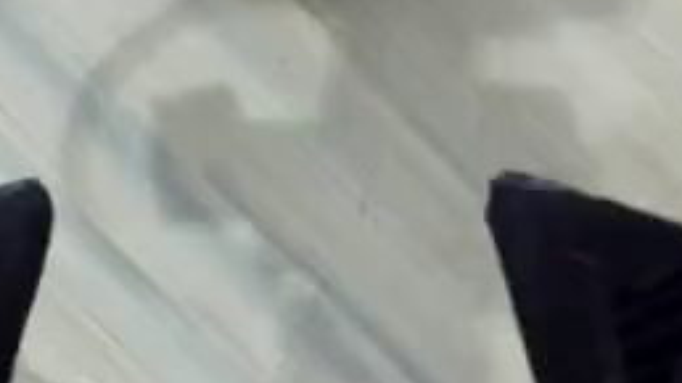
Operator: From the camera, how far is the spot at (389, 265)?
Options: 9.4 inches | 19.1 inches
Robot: 19.1 inches
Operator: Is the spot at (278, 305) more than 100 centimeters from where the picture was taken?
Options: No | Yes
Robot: No
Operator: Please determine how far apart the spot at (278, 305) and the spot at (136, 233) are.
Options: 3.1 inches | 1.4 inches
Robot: 3.1 inches
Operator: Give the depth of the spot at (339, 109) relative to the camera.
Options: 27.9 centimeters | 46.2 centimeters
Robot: 46.2 centimeters
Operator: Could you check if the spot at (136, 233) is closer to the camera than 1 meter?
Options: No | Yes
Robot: Yes
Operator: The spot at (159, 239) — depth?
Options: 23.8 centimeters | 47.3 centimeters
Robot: 47.3 centimeters
